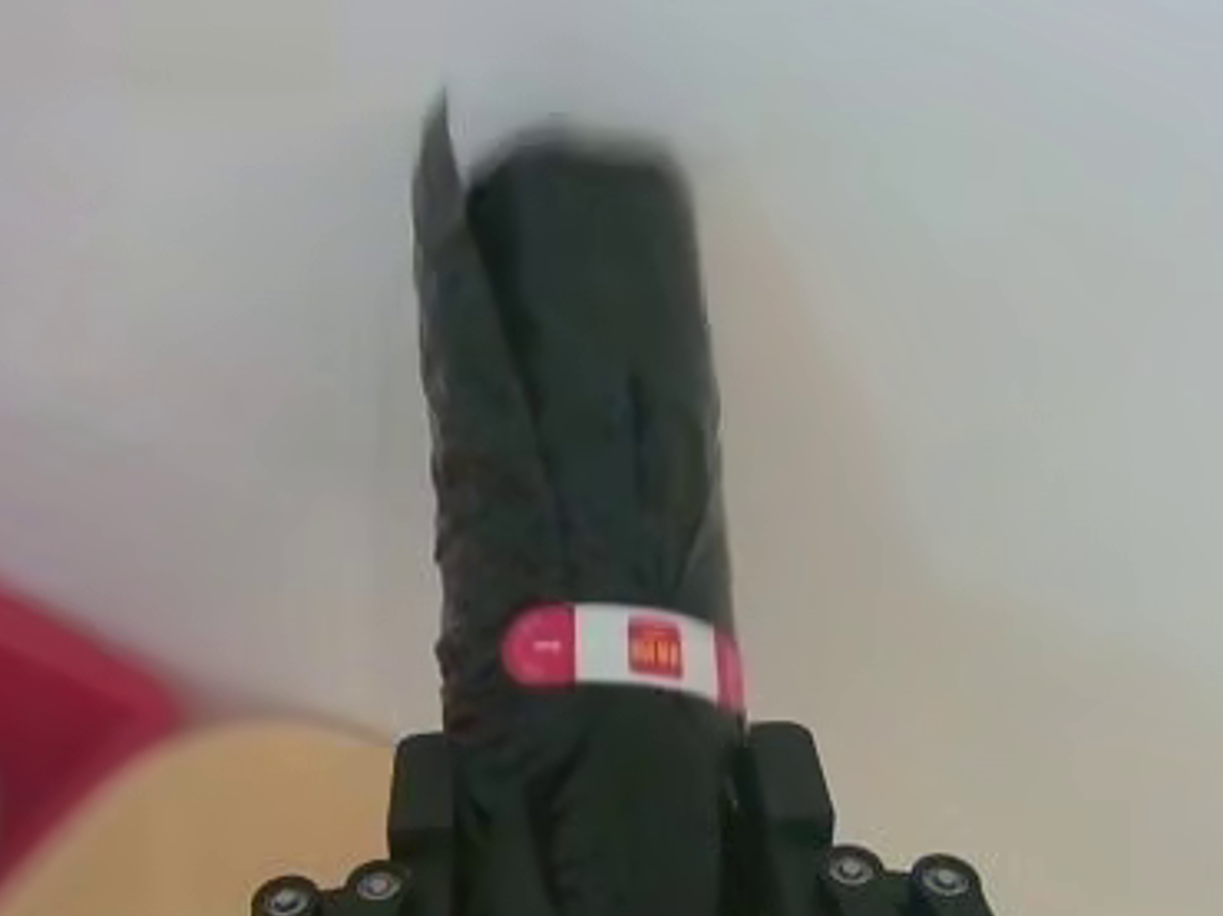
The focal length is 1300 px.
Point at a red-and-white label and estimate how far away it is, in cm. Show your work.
Position in the image: (583, 643)
Edges: (507, 638), (737, 664)
Apparent span = sqrt((737 - 507)^2 + (664 - 638)^2) = 231 px
Real span ≈ 3.0 cm
Depth = focal length * real span / apparent span = 1300 * 3.0 / 231 = 16.9 cm
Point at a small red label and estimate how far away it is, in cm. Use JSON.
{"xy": [656, 643], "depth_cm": 16.1}
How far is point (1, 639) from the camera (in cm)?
34.8
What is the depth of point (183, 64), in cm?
26.5
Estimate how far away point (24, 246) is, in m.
0.308
